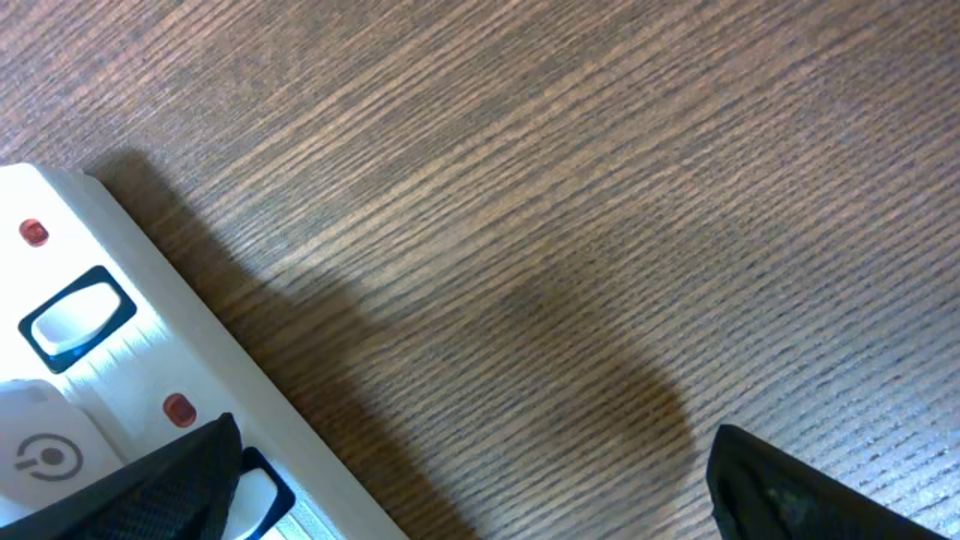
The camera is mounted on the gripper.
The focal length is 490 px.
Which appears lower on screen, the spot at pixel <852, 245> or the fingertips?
In the picture, the fingertips appear lower than the spot at pixel <852, 245>.
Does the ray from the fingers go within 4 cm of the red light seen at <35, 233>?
nope
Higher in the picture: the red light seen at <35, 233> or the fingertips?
The red light seen at <35, 233> is higher in the picture.
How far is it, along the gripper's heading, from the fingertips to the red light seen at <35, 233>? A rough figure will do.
About 3 cm along the axis.
